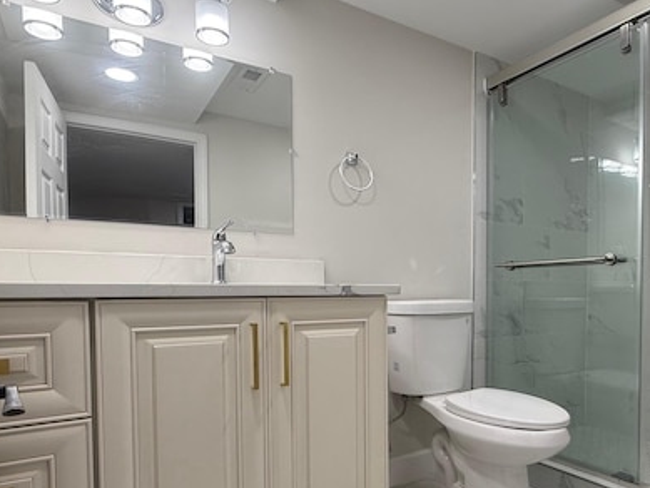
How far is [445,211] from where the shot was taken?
2123 mm

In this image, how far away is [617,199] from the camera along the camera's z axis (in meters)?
1.83

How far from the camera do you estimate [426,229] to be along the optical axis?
2068mm

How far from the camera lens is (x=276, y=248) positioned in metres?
1.78

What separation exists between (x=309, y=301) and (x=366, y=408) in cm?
35

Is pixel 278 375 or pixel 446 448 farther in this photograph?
pixel 446 448

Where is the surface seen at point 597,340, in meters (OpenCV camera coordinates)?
(1.22, 0.43, 1.92)

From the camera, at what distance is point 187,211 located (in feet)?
5.49

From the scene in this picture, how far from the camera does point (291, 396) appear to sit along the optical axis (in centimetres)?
119

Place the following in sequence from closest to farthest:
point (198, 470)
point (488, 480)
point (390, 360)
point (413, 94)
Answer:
point (198, 470), point (488, 480), point (390, 360), point (413, 94)

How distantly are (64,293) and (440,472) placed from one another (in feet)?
4.64

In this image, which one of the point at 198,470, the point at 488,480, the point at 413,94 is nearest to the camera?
the point at 198,470

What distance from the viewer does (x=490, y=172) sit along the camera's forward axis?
7.33 ft

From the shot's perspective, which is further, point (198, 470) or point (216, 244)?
point (216, 244)

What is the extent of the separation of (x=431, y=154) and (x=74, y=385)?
1.63 meters

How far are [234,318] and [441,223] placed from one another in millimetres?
1251

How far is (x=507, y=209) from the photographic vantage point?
2189mm

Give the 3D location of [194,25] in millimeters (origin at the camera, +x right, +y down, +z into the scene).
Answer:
(-409, -703, 1750)

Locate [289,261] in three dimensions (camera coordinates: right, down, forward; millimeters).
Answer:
(-116, 74, 1760)

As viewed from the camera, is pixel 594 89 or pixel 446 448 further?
pixel 594 89

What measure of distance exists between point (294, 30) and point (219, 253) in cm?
89

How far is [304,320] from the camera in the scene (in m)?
1.22

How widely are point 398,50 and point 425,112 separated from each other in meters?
0.27
